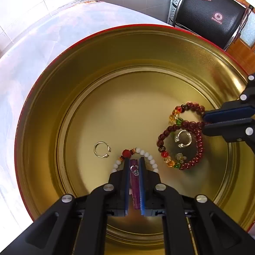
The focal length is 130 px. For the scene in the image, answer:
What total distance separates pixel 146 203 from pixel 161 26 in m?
0.171

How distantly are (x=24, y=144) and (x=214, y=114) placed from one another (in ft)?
0.603

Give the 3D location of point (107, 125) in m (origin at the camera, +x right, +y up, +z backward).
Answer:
(-0.026, 0.003, -0.174)

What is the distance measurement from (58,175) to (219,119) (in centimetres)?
20.1

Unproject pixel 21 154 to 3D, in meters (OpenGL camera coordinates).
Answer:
(-0.098, -0.024, -0.092)

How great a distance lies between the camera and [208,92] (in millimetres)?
178

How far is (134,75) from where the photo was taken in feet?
0.631

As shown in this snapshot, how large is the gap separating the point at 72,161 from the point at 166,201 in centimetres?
13.7

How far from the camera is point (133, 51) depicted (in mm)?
161

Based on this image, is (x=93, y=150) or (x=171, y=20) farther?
(x=171, y=20)

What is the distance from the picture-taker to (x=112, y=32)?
123 mm

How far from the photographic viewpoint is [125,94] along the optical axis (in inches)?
7.29

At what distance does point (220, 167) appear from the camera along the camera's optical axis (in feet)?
0.494

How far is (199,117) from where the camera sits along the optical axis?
0.563 feet

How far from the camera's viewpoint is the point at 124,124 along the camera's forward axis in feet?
0.570

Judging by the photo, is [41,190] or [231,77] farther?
[231,77]

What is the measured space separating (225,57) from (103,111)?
0.576ft

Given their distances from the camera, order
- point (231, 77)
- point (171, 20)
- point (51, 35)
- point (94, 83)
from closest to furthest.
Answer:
1. point (231, 77)
2. point (94, 83)
3. point (51, 35)
4. point (171, 20)

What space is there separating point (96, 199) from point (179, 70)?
0.665ft

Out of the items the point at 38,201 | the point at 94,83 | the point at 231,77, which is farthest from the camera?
the point at 94,83

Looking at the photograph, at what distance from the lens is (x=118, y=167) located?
0.511ft

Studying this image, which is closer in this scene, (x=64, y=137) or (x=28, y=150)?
(x=28, y=150)

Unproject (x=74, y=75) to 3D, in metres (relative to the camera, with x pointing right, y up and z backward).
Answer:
(-0.066, 0.064, -0.147)
